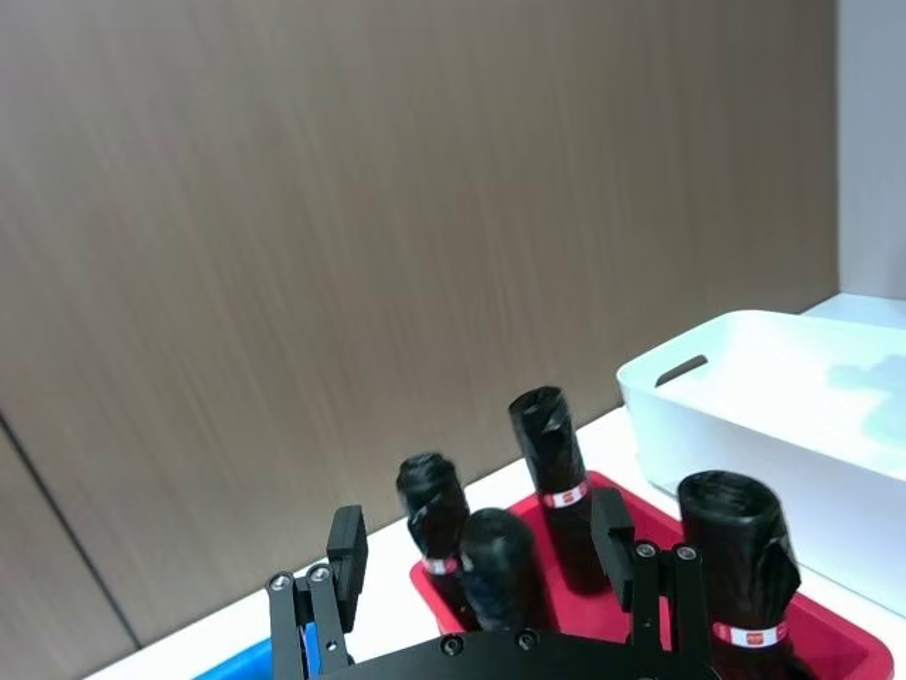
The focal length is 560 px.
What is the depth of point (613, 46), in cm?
57.9
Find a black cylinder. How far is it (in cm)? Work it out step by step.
Location: (540, 414)
Edge pixels: (532, 391), (598, 589)
Apparent size = √((598 − 532)² + (589 − 391)²) = 209 px
Real size ≈ 16.1 cm
Depth = focal length × real size / apparent size = 560 × 16.1 / 209 = 43.1 cm
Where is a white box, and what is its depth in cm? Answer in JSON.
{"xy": [794, 404], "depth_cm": 56.3}
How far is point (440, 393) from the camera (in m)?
0.58
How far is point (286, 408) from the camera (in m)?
0.51
